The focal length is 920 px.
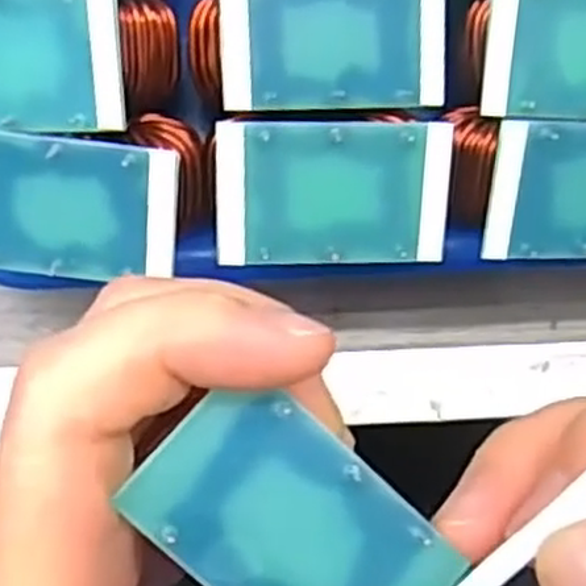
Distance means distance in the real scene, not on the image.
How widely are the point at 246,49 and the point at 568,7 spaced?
70 mm

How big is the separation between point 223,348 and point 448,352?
0.135 meters

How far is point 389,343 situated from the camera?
253mm

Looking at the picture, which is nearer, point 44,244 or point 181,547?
point 181,547

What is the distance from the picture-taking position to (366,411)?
24.6cm

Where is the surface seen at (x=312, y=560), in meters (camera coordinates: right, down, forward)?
(0.003, 0.041, 0.140)

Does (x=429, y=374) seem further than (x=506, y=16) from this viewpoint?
Yes

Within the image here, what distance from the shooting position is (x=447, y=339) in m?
0.253

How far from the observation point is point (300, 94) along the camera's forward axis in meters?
0.201

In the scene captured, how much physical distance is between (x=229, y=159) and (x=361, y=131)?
28mm

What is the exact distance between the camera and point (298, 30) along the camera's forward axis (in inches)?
7.82

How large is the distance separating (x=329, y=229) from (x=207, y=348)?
0.260 feet

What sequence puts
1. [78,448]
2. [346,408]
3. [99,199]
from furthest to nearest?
[346,408] → [99,199] → [78,448]

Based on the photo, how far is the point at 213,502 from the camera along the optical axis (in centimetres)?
13.8

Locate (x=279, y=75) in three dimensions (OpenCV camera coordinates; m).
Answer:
(-0.003, -0.046, 0.199)

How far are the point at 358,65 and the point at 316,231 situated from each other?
0.038 meters

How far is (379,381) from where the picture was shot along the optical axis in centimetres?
24.9

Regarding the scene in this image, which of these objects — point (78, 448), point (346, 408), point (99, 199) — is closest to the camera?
point (78, 448)

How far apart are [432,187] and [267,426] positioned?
8.2 cm

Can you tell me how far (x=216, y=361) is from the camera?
12.7 centimetres

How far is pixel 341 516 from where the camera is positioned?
5.58 inches

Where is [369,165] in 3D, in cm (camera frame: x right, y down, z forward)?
(1.6, -2.7, 19.7)

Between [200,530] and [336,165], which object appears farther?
[336,165]
